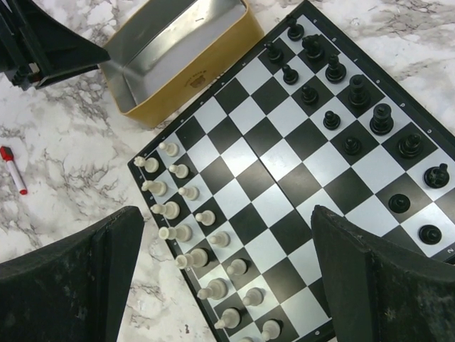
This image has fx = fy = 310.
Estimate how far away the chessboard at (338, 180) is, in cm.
29.5
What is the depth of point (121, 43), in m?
0.407
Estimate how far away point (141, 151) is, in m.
0.386
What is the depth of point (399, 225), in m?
0.256
